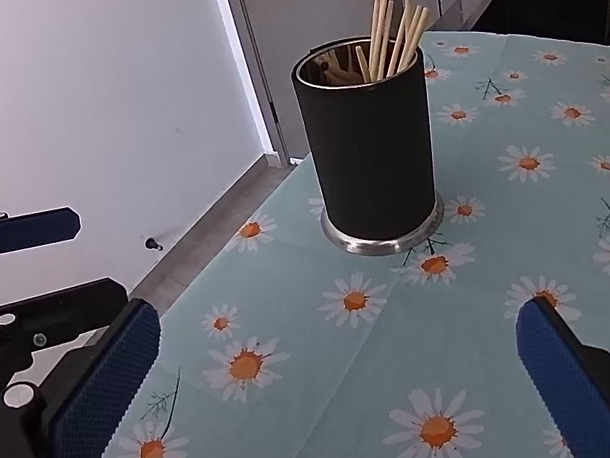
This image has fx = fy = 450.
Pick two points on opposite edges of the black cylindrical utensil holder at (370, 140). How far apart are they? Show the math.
Actual size ≈ 19.7 cm
Edges: (353, 39), (384, 254)
Size in the image = √((384 - 353)² + (254 - 39)²) = 217 px
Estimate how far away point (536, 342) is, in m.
0.10
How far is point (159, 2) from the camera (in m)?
1.45
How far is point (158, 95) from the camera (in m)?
1.54
